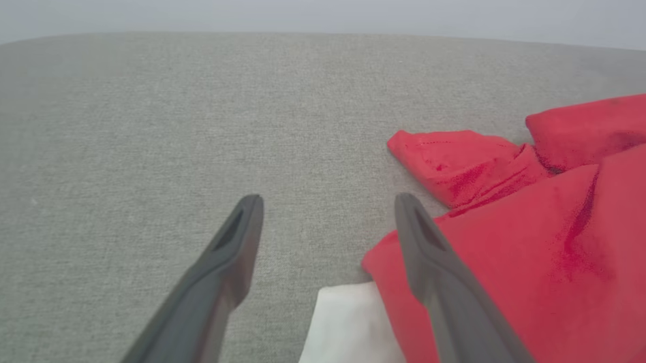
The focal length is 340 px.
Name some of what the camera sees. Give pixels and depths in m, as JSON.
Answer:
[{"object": "garment", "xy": [589, 246], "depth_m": 0.146}]

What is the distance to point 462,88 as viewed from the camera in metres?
0.321

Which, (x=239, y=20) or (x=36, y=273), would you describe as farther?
(x=239, y=20)

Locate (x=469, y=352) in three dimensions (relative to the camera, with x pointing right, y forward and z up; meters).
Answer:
(0.027, 0.059, -0.032)

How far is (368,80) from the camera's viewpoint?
0.323 meters

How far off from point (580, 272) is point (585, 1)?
2.108 feet

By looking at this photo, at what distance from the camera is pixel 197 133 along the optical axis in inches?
10.30

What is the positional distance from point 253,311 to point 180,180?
0.350ft

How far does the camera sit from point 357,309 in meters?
0.175

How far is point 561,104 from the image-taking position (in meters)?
0.311

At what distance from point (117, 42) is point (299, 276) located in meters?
0.348

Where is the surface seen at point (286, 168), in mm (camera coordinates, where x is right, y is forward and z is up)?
(-26, 240, 9)

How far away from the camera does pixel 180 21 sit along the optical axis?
0.530m

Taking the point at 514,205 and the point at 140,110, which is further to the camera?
the point at 140,110

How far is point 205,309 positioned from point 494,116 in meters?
0.299

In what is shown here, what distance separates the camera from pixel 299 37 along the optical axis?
0.387 m

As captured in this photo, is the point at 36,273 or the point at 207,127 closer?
the point at 36,273

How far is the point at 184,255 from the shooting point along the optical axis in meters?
0.196
